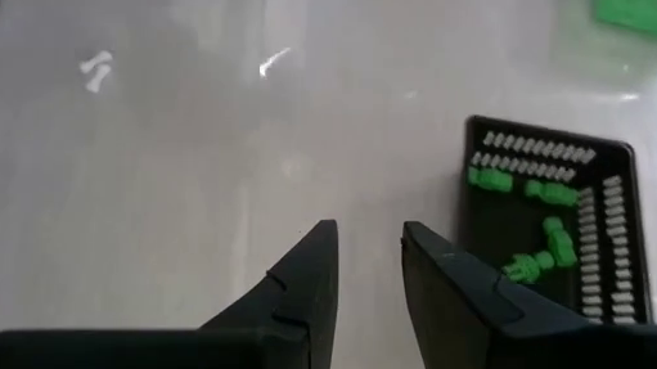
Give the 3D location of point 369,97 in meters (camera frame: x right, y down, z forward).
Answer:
(0.033, -0.071, 0.335)

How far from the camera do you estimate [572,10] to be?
0.378m

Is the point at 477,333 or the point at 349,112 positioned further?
the point at 349,112

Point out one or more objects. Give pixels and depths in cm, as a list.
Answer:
- black basket [552,230]: 28.7 cm

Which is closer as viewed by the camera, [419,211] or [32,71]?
[419,211]

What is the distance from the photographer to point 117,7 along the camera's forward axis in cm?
35.8

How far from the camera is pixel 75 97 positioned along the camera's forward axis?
1.064 feet

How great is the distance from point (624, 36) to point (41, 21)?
0.511 meters

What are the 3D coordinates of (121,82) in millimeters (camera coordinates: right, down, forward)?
(-163, -80, 330)

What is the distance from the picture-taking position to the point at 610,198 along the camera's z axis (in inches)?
10.62

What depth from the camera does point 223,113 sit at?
0.324m

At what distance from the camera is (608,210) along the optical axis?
0.269 meters

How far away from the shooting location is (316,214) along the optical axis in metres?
0.299

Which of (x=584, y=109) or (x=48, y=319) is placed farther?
(x=584, y=109)

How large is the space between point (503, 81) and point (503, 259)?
0.152 metres

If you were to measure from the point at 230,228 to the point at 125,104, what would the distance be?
0.131m

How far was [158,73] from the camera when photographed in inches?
13.18

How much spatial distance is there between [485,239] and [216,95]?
22.9 cm
